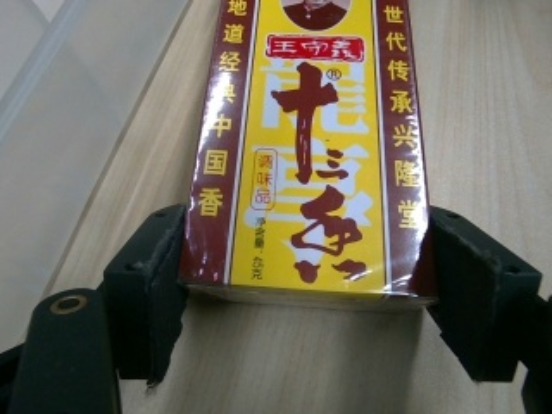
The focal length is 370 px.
[request] Locate a yellow-and-maroon box with one point.
[reply] (309, 147)
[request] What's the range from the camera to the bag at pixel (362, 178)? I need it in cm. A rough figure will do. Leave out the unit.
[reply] can't see any bag
